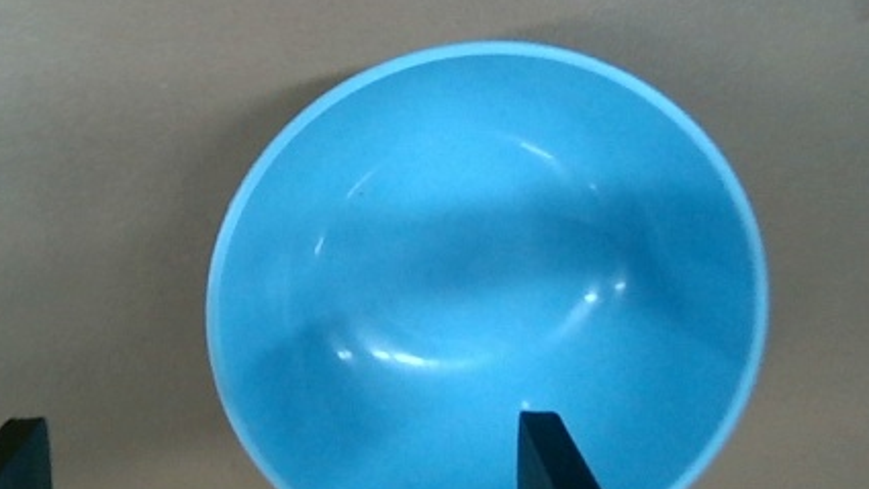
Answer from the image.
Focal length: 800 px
how much sideways and how much vertical for the gripper to target the blue bowl seen at (491, 230) Answer: Right by 57 mm, up by 25 mm.
What forward distance along the gripper's pointing direction separates the fingertips from the blue bowl seen at (491, 230)? Answer: Roughly 81 mm.
